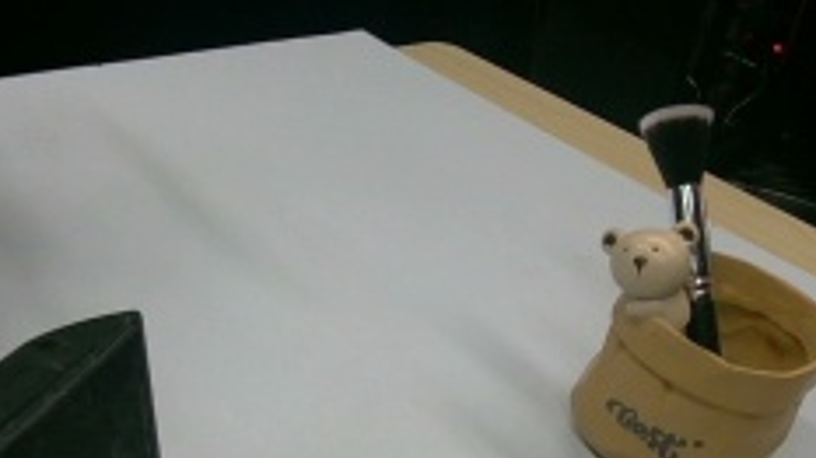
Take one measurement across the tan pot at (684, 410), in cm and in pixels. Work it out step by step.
Physical span ~ 7.3 cm
Opposite edges: (610, 327), (790, 428)
Span in pixels = sqrt((790 - 610)**2 + (428 - 327)**2) = 206 px
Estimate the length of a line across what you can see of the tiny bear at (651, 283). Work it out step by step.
Physical span ~ 3.1 cm
Opposite edges: (651, 229), (651, 316)
Span in pixels = 316 - 229 = 87 px
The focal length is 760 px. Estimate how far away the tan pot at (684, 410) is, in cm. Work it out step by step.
Depth = focal length * physical span / span in pixels = 760 * 7.3 / 206 = 26.9 cm
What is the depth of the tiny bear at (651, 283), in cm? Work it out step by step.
Depth = focal length * physical span / span in pixels = 760 * 3.1 / 87 = 27.1 cm
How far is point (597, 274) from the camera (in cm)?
42.6
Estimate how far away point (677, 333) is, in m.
0.26
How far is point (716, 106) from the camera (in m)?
1.92
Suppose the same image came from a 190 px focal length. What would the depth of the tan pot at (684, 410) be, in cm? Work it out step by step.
Depth = focal length * physical span / span in pixels = 190 * 7.3 / 206 = 6.7 cm
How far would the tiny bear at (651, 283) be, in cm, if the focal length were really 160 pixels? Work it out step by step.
Depth = focal length * physical span / span in pixels = 160 * 3.1 / 87 = 5.7 cm
